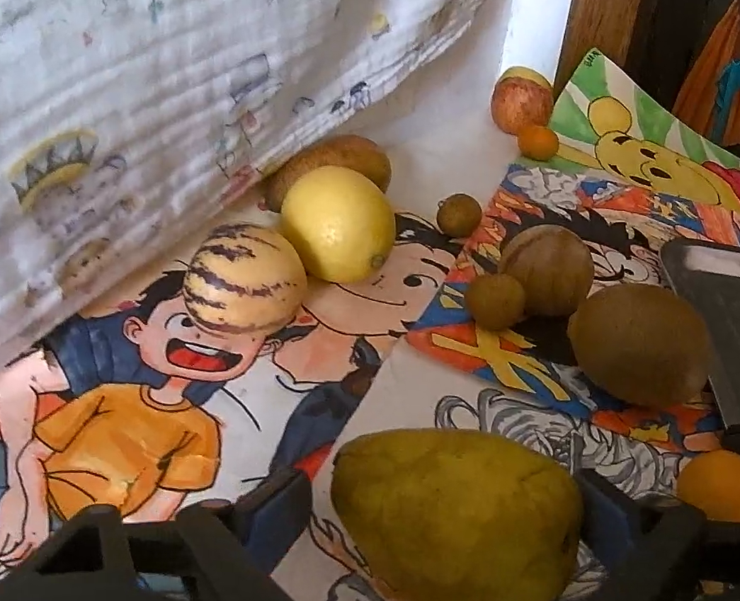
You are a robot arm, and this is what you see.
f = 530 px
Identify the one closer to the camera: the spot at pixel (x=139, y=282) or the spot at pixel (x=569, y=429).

spot at pixel (x=569, y=429)

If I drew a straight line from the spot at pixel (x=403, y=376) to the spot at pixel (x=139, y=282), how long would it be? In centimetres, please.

13.7

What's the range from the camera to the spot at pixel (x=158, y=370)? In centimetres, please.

21.1

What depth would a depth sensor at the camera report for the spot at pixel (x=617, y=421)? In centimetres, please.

20.1

